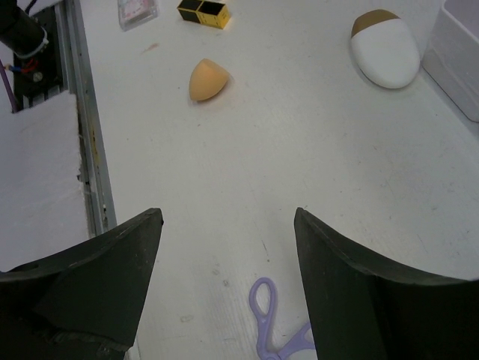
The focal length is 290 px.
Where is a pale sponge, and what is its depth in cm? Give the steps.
Position in the image: (208, 79)
Endpoints: (194, 100), (217, 65)
Size in pixels = sqrt((217 - 194)**2 + (100 - 65)**2) = 42 px
Actual size ~ 5.0 cm
Distance from the camera = focal length * actual size / size in pixels = 290 * 5.0 / 42 = 34.5 cm
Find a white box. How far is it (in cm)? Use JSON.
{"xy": [451, 56], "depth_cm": 26.5}
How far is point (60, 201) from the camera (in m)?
0.38
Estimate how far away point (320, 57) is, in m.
0.35
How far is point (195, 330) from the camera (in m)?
0.28
